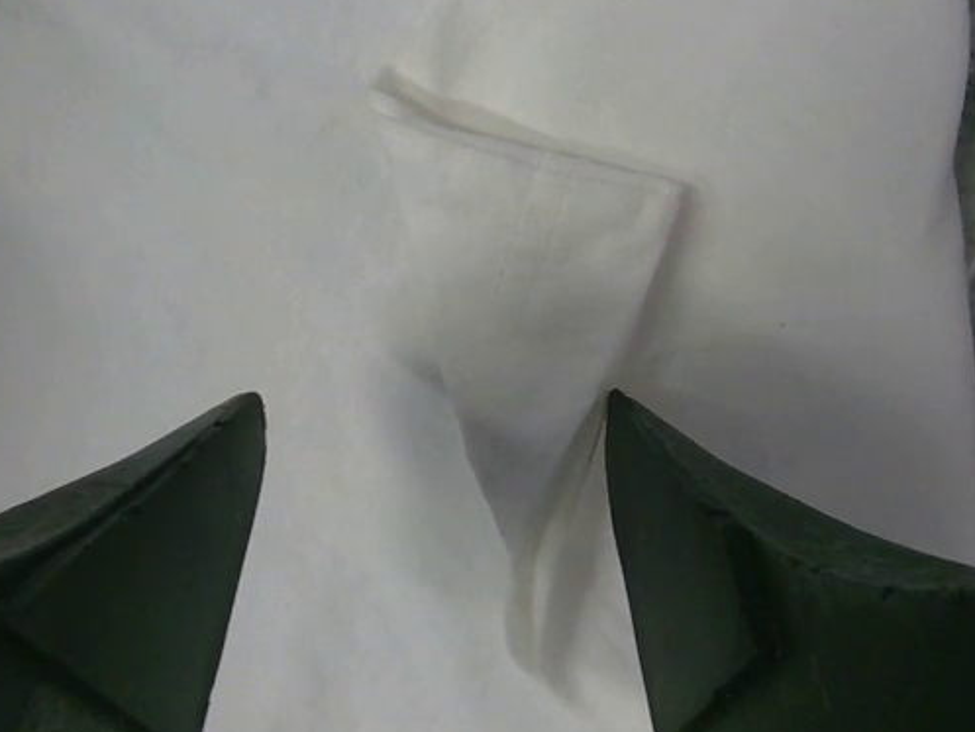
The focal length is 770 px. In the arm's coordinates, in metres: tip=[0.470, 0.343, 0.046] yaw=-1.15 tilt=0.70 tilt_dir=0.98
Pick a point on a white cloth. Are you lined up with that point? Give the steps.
White cloth: at (144, 220)
Where the gripper would land, going straight down: (480, 370)
Offset right in the picture ≈ -0.092 m
Offset up in the picture ≈ 0.027 m
Picture right, in the arm's axes = (cos(yaw), sin(yaw)) = (cos(-1.15), sin(-1.15)) = (0.408, -0.913)
Picture up, in the arm's axes = (-sin(yaw), cos(yaw)) = (0.913, 0.408)
Move = offset right × picture right + offset up × picture up = -0.092 × (0.408, -0.913) + 0.027 × (0.913, 0.408) = (-0.013, 0.095) m
Target = tip + move = (0.470, 0.343) + (-0.013, 0.095) = (0.457, 0.438) m
Length of the move = √((-0.013)² + 0.095²) = 0.096 m
Lined up (within 0.02 m)? 0.096 ≥ 0.02, so no
